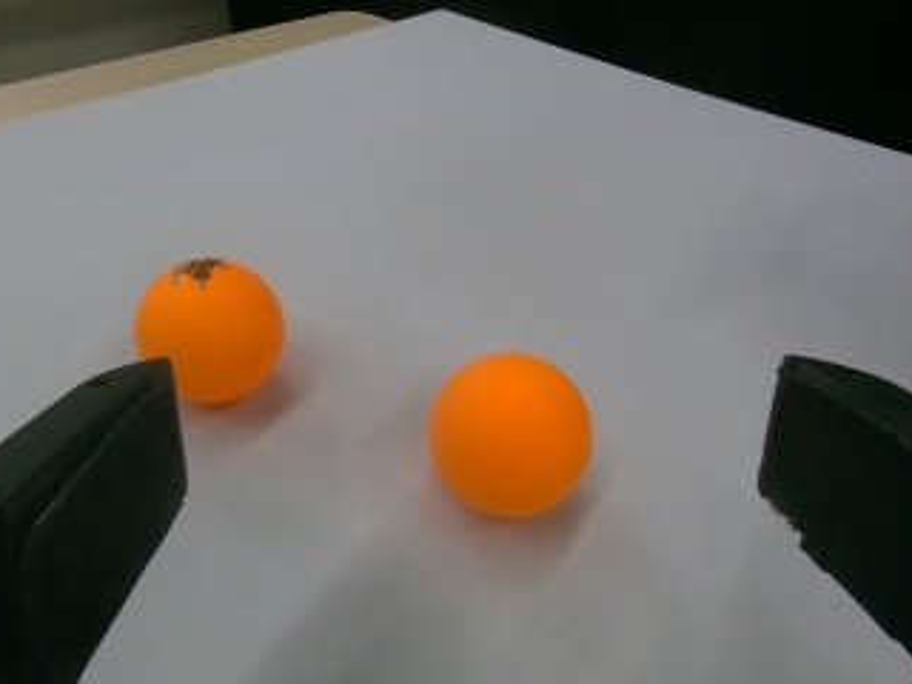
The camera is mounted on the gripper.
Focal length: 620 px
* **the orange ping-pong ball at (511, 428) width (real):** 3.7 cm
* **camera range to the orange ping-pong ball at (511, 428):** 13.7 cm
